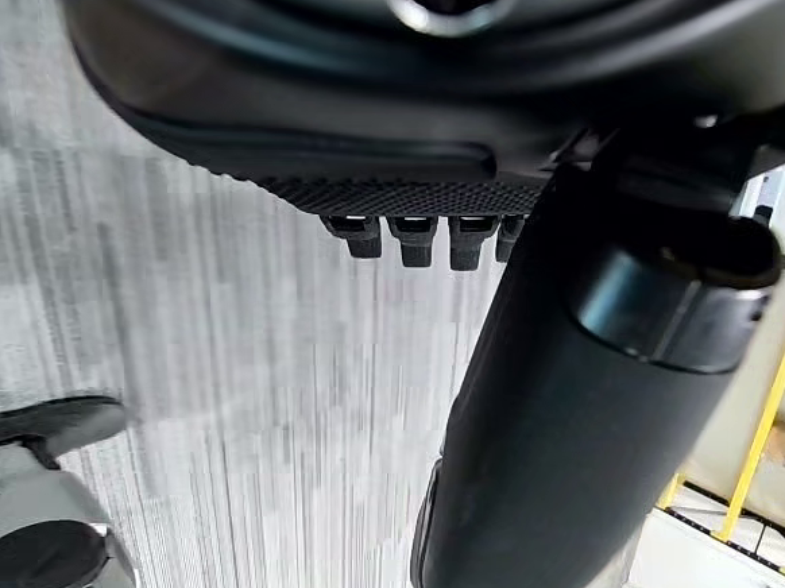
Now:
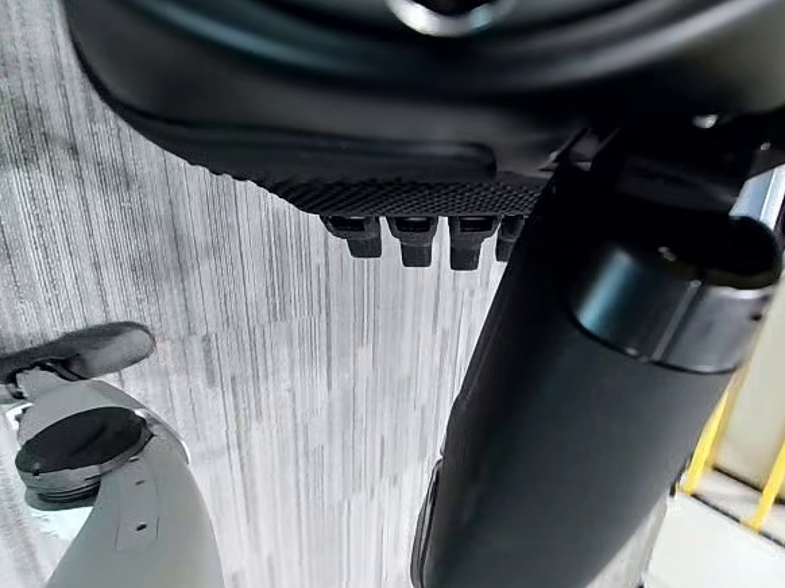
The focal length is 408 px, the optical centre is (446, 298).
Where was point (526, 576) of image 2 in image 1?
on the gripper
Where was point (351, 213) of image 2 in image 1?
on the gripper
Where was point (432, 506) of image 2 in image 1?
on the gripper
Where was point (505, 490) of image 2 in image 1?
on the gripper
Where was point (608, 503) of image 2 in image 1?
on the gripper
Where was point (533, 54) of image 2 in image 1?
on the gripper
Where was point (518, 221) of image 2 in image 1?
on the gripper
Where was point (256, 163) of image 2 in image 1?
on the gripper
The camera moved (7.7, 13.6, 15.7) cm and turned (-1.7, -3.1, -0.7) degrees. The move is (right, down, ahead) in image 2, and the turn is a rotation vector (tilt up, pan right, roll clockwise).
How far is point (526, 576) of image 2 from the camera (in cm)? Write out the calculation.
Match in image 1: it moves with the camera, so can't triangulate
Depth ≈ 6.9 cm
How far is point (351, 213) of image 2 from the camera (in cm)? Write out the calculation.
Match in image 1: it moves with the camera, so can't triangulate
Depth ≈ 10.3 cm
